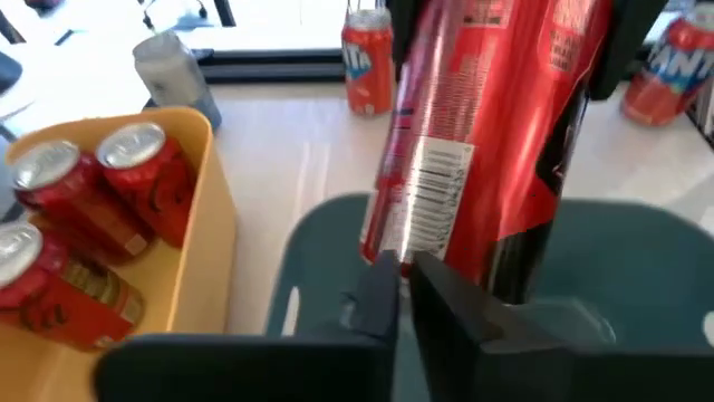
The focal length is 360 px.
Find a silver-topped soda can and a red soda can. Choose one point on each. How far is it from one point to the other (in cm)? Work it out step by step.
Silver-topped soda can: pixel (164, 61), depth ≈ 39.3 cm
Red soda can: pixel (675, 73), depth ≈ 39.8 cm
Offset in the image plane ≈ 56.6 cm
Depth offset = 39.8 − 39.3 = 0.5 cm
Straight-line distance = √(offset in the image plane² + depth offset²) = √(56.6² + 0.5²) = 56.6 cm
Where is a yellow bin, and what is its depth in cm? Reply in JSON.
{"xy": [180, 277], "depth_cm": 22.4}
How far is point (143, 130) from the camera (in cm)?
30.7
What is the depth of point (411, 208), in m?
0.12
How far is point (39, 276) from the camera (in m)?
0.24
